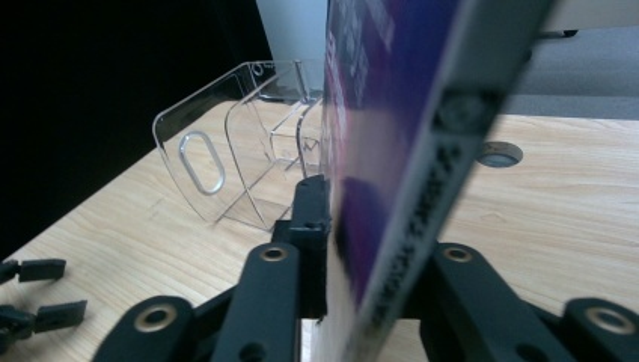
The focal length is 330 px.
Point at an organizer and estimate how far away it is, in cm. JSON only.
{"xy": [238, 134], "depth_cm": 32.5}
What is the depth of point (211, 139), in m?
0.371
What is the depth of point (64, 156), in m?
1.273
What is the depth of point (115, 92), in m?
1.405
